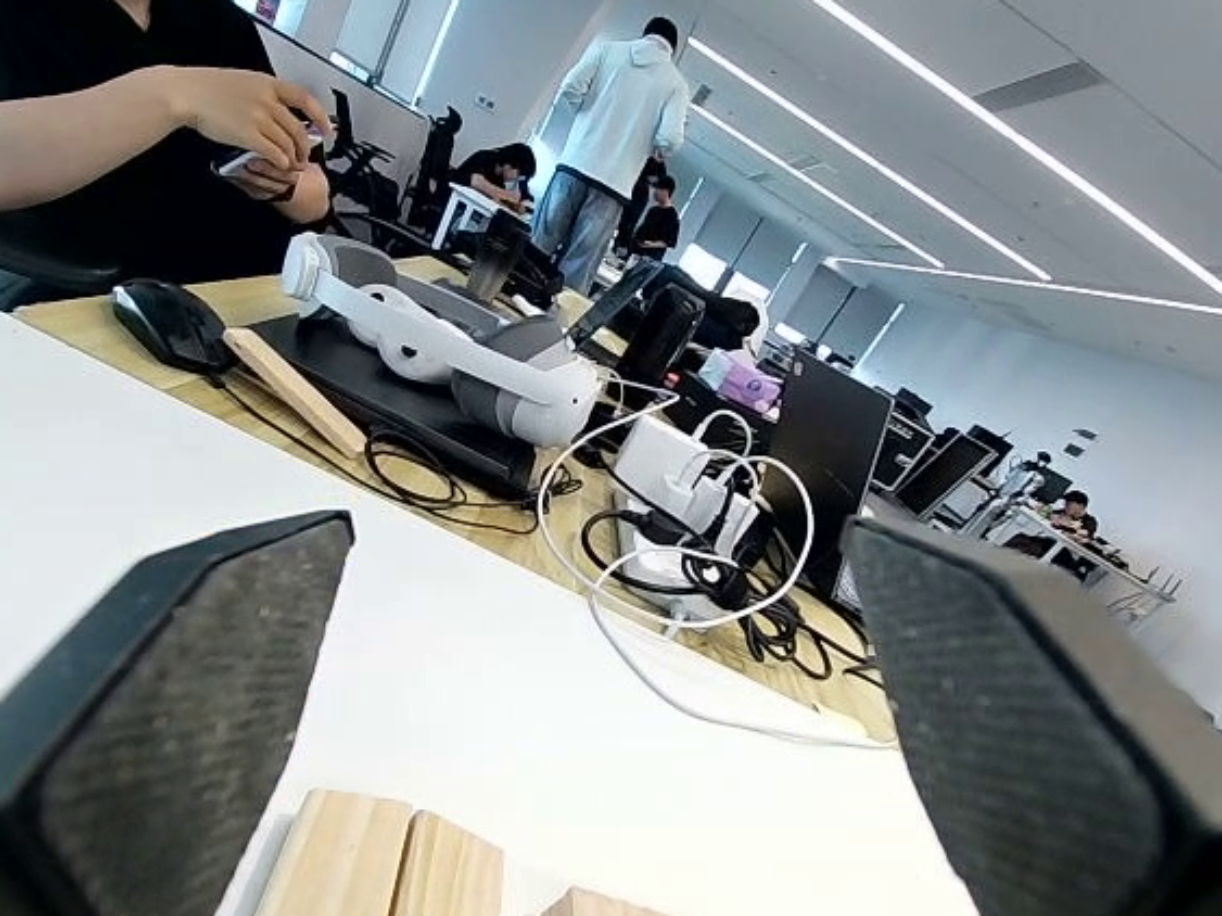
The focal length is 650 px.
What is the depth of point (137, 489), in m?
0.32
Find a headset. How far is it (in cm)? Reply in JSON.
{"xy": [519, 378], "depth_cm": 54.6}
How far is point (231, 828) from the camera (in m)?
0.07
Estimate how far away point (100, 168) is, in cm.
63.7
